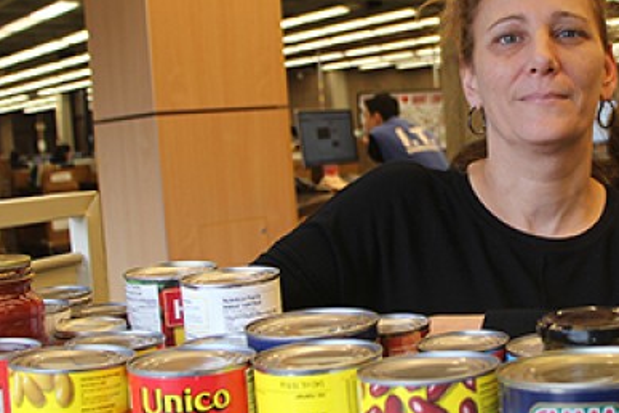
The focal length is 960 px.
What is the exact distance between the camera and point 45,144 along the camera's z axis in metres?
32.8

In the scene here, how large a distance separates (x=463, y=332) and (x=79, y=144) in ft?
96.8

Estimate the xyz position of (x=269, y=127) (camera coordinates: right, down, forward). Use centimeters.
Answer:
(-14, -29, 350)

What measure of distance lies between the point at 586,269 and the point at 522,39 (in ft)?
1.34

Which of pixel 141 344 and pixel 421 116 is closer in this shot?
pixel 141 344

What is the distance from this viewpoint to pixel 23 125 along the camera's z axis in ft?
114

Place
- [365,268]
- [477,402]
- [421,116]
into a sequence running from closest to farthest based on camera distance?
[477,402]
[365,268]
[421,116]

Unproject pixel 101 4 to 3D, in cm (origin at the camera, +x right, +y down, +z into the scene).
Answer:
(-72, -70, 336)

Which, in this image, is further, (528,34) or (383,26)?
(383,26)

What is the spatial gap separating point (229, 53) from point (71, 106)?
89.2 feet

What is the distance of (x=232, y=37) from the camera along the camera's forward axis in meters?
3.38

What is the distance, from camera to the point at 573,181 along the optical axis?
64.4 inches

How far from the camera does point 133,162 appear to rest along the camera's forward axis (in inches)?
132

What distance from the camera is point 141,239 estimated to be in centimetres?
338

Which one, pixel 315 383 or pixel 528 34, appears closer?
pixel 315 383

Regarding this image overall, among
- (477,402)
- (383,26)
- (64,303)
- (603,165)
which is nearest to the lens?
(477,402)

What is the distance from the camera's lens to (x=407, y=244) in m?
1.76

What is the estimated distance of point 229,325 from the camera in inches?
39.5

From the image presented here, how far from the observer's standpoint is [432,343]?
3.01 ft

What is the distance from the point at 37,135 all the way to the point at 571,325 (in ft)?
115

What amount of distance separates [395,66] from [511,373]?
2643 cm

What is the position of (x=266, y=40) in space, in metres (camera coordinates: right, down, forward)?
(-0.16, -0.60, 3.47)

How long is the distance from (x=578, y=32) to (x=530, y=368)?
1006 mm
